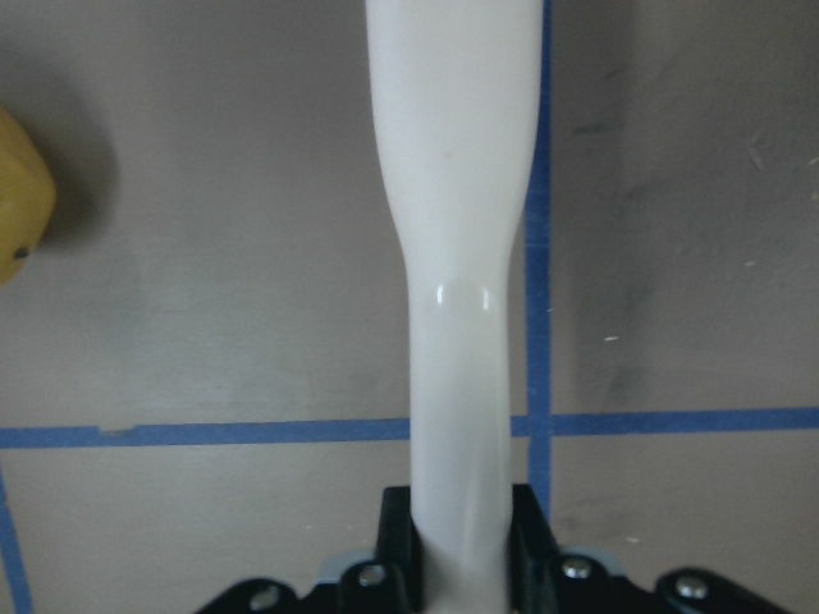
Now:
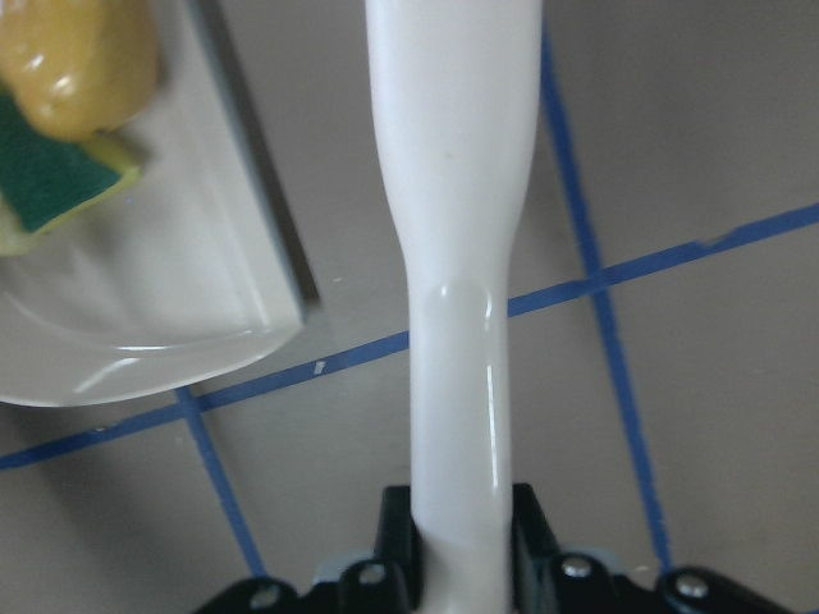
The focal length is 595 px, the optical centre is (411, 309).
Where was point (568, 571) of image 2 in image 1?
on the gripper
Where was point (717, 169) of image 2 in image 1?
[120, 353]
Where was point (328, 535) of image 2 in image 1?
out of view
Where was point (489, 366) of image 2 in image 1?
moved
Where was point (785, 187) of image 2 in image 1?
[195, 393]
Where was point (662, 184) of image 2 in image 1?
[57, 353]
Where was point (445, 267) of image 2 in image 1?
moved
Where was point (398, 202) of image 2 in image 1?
moved
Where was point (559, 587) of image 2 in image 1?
on the gripper
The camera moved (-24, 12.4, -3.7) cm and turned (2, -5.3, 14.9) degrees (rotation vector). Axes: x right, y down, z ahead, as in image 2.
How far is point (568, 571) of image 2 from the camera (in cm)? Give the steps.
In image 1: it moves with the camera, so can't triangulate
Depth by eye ≈ 11.2 cm
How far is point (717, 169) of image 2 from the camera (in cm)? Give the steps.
In image 1: (120, 353)
Lens distortion: small
With the camera's turn undone = (120, 353) rotated by (-2, 5.3, -14.9) degrees = (206, 436)
Disparity in x = 206 − 717 = -511 px
Pixels from centre = 206 − 411 = -205 px
Depth = (focal length × move right − pixels from centre × move ahead) / disparity = (595 × (-24) − (-205) × (-3.7)) / (-511) = (-14280 − 758.5) / (-511) = -15038.5 / (-511) = 29.4 cm
